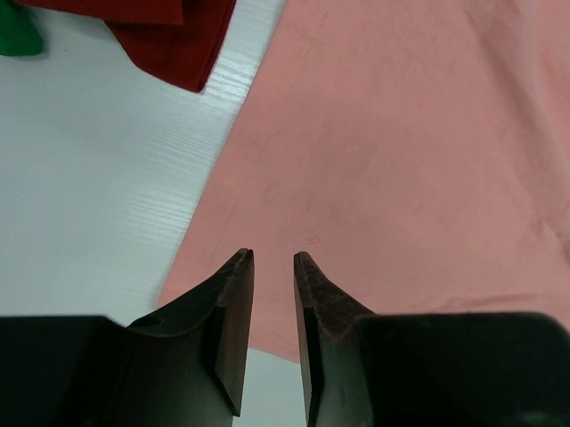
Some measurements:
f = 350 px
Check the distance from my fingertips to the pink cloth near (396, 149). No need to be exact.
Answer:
0.13 m away.
